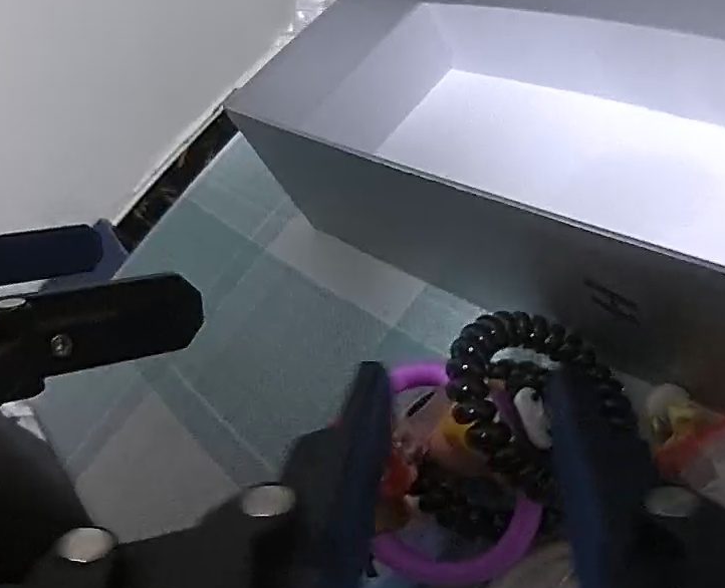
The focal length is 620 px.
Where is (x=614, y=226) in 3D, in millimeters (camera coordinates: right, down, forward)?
(77, -20, 178)

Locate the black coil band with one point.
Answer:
[523,397]

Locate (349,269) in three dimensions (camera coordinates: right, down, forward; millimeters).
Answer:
(-4, -9, 219)

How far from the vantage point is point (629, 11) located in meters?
0.166

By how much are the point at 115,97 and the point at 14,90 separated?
186 millimetres

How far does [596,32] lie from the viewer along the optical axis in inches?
7.19

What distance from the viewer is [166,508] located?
0.198 meters

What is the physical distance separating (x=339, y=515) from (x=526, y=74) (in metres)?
0.197

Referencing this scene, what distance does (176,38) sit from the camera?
983 millimetres

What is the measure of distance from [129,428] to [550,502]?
6.57 inches

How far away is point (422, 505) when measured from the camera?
0.142 m

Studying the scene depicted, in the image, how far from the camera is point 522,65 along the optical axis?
222 mm

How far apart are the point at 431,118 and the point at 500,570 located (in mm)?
178

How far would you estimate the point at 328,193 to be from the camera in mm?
193

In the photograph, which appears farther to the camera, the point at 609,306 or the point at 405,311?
the point at 405,311

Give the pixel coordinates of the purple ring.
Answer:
[458,549]

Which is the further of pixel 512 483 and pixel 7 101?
pixel 7 101

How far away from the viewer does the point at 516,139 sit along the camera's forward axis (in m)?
0.217

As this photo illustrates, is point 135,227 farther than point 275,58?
Yes

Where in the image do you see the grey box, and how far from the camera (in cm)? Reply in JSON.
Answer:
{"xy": [556, 168], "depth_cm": 20.1}
